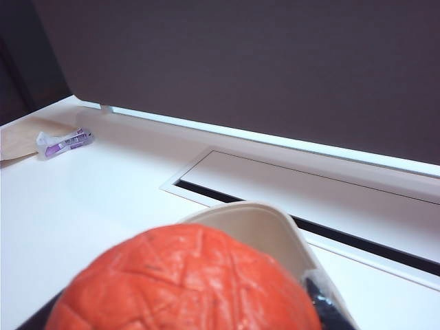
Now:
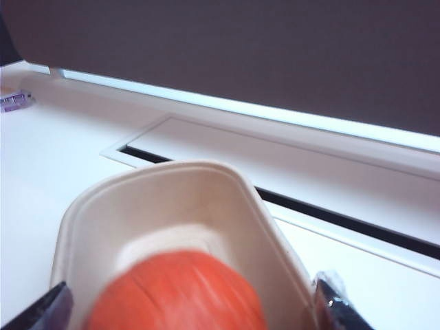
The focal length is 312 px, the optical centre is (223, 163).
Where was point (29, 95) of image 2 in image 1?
[89, 134]
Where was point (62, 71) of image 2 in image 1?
[112, 108]
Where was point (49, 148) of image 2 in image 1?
[118, 184]
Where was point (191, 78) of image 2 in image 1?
[228, 117]
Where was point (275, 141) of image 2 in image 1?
[304, 171]
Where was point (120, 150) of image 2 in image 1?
[175, 184]
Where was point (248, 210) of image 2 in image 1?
[291, 241]
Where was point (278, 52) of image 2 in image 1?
[303, 100]
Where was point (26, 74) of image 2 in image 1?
[79, 110]
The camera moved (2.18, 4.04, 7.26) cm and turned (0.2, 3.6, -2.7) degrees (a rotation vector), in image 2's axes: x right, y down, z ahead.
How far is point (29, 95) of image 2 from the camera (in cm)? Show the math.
In image 1: (89, 134)
Lens distortion: small
With the camera's turn undone = (89, 134) rotated by (-0.2, -3.6, 2.7) degrees = (67, 127)
Parallax in x = 67 - 29 = 38 px
Pixels from centre = 67 - 223 = -156 px
Depth = (focal length · move right - pixels from centre · move ahead) / parallax = (312 · 2.18 - (-156) · 7.26) / 38 = (680.16 - (-1132.56)) / 38 = 1812.72 / 38 = 47.7 cm
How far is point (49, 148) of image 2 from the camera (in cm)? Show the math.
In image 1: (118, 184)
Lens distortion: small
With the camera's turn undone = (118, 184) rotated by (-0.2, -3.6, 2.7) degrees = (95, 180)
Parallax in x = 95 - 49 = 46 px
Pixels from centre = 95 - 223 = -128 px
Depth = (focal length · move right - pixels from centre · move ahead) / parallax = (312 · 2.18 - (-128) · 7.26) / 46 = (680.16 - (-929.28)) / 46 = 1609.44 / 46 = 35.0 cm
